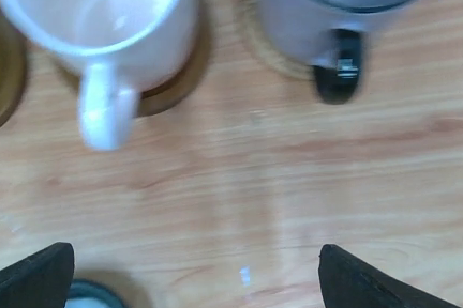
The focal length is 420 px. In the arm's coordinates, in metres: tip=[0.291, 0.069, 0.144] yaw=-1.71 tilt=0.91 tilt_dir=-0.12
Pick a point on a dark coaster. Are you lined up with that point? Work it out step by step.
Dark coaster: pixel (162, 97)
Where the gripper would land if lowered vertically: (207, 240)
Gap right in the image ≈ -0.029 m
Gap up in the image ≈ 0.093 m
Image right, in the arm's axes = (cos(yaw), sin(yaw)) = (cos(-1.71), sin(-1.71)) = (-0.139, -0.990)
Image up, in the arm's axes = (-sin(yaw), cos(yaw)) = (0.990, -0.139)
Move = gap right × image right + gap up × image up = -0.029 × (-0.139, -0.990) + 0.093 × (0.990, -0.139) = (0.096, 0.016) m
Goal = tip + move = (0.291, 0.069) + (0.096, 0.016) = (0.387, 0.085) m
Distance to move = √(0.096² + 0.016²) = 0.097 m
Lined up (within 0.02 m)? 0.097 ≥ 0.02, so no
